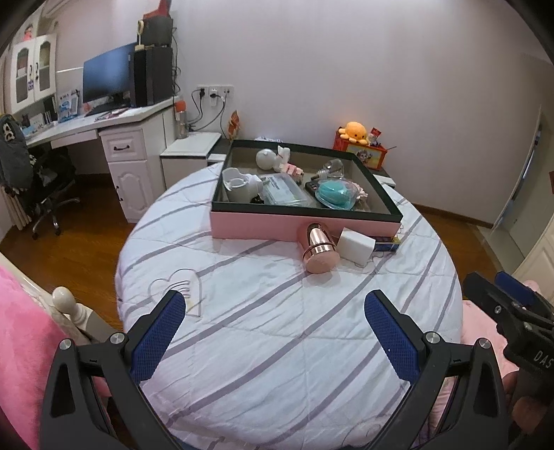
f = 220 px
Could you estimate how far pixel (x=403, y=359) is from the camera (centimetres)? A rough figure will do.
Its depth is about 6 cm.
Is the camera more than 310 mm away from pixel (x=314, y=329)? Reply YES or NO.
NO.
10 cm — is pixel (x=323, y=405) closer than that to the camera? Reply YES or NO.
NO.
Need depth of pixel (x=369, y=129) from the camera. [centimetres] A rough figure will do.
It's 138 cm away.
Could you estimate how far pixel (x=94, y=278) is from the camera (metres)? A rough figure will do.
0.88 m or so.
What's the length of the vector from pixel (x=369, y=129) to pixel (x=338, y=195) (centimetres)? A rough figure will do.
Estimated: 136 cm.
